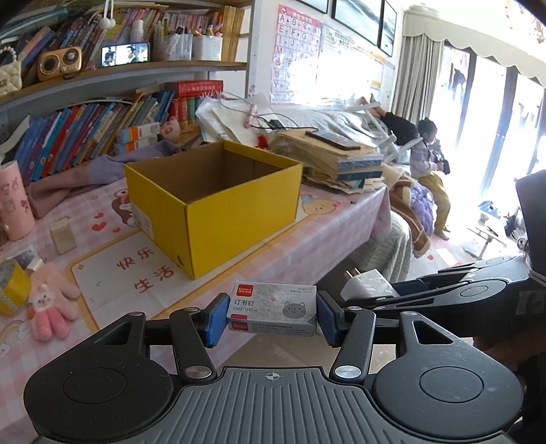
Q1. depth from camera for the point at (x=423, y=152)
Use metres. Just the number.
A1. 1.74

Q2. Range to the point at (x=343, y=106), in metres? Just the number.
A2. 2.04

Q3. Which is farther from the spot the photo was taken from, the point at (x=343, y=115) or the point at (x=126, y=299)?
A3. point at (x=343, y=115)

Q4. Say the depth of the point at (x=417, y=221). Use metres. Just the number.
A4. 1.23

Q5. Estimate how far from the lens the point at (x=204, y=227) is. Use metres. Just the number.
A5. 0.31

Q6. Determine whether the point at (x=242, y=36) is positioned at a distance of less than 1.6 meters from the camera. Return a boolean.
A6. True

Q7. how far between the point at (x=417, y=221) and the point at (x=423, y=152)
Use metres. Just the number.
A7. 0.90

